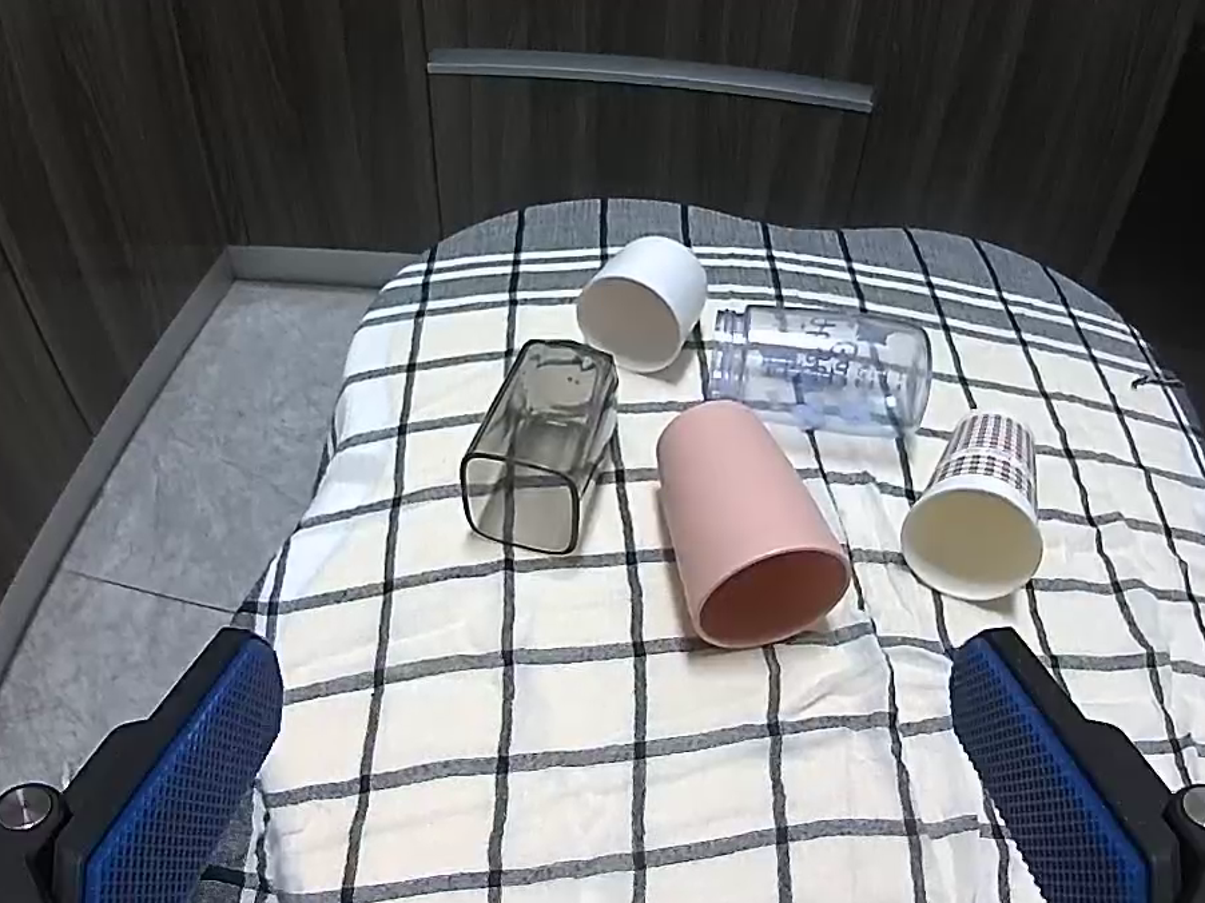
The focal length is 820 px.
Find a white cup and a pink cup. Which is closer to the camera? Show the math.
White cup: pixel (970, 536), depth ≈ 37.8 cm
Pink cup: pixel (755, 536), depth ≈ 33.9 cm
Comparison: 33.9 < 37.8
Closer to the camera: pink cup
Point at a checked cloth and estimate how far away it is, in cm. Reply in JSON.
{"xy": [569, 898], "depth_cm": 28.6}
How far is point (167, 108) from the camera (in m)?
1.004
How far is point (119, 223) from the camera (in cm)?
94.4
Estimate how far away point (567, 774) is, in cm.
32.6
